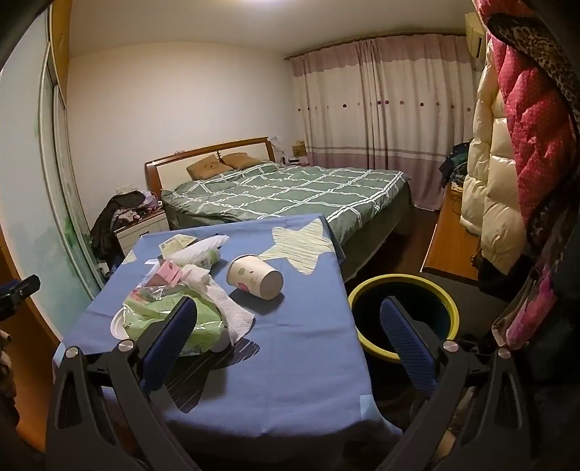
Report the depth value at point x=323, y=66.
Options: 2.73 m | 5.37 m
2.73 m

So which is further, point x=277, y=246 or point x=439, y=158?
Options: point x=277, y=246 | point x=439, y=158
point x=439, y=158

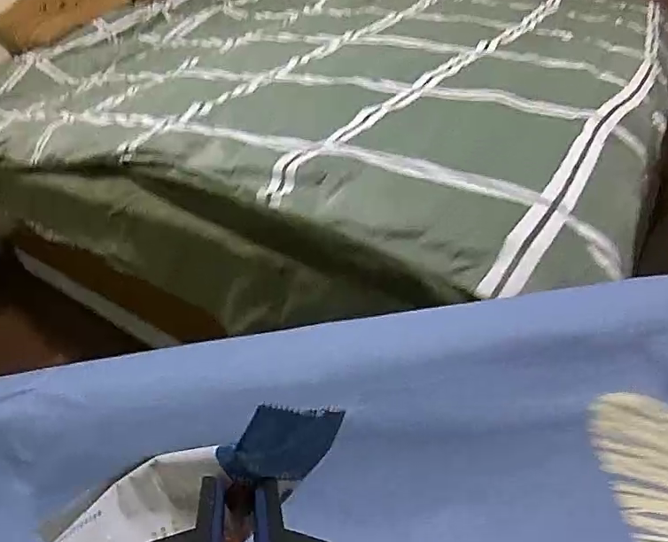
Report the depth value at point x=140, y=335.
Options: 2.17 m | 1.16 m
1.16 m

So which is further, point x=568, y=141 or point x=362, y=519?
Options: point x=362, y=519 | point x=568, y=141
point x=568, y=141

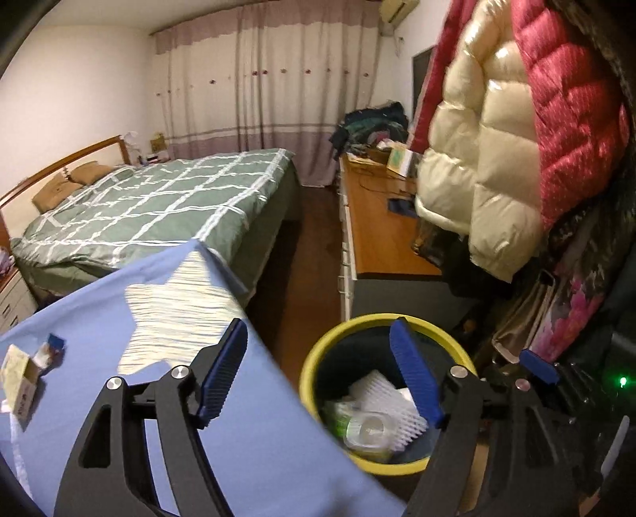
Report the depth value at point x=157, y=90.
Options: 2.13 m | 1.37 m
2.13 m

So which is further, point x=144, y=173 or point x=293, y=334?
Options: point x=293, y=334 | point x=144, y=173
point x=144, y=173

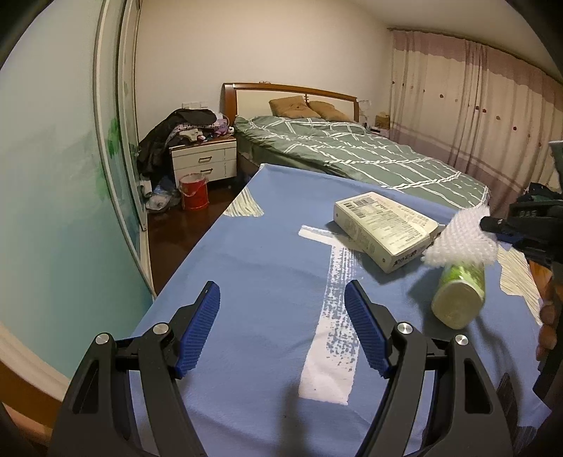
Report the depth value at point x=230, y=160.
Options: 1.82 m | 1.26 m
1.82 m

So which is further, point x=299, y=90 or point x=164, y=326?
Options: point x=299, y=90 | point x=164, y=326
point x=299, y=90

